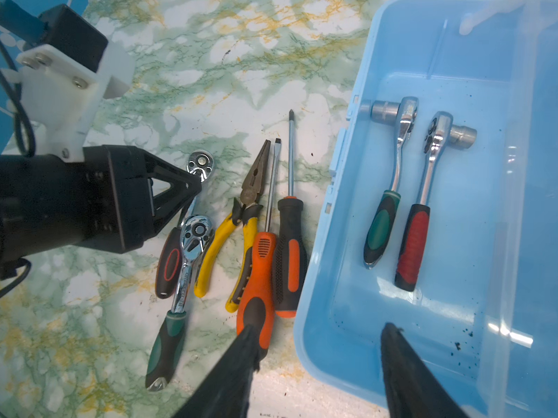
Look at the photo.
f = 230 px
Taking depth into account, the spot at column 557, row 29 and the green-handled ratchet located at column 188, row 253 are 347 millimetres apart.
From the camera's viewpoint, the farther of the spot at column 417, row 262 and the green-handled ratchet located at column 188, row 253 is the green-handled ratchet located at column 188, row 253.
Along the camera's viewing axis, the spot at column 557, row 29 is 131 millimetres out.
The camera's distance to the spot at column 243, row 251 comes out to 236 millimetres.
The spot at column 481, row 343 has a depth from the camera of 158 millimetres.
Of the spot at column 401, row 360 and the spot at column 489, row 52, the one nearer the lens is the spot at column 401, row 360.
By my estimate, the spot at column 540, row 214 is 159 millimetres from the camera.
